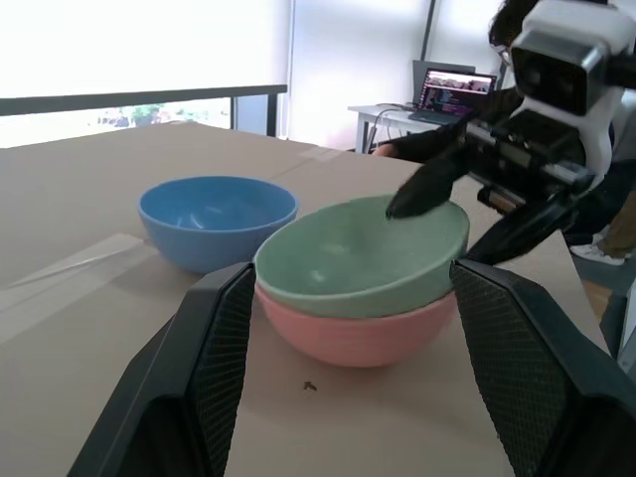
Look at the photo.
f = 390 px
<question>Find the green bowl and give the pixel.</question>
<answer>(364, 252)</answer>
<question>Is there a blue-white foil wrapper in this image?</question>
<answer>no</answer>
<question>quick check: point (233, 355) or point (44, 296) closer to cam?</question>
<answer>point (233, 355)</answer>
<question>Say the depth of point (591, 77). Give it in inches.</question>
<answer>6.9 inches</answer>
